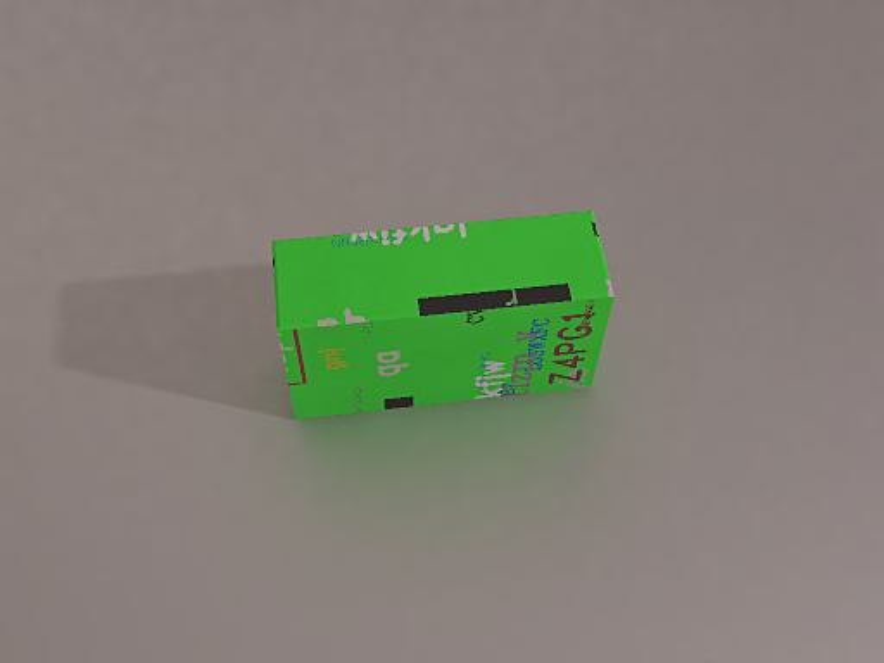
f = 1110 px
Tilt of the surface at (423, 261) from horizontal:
0°
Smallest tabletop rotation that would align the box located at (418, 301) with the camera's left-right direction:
7°
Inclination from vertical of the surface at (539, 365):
0°
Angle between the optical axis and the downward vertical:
32°
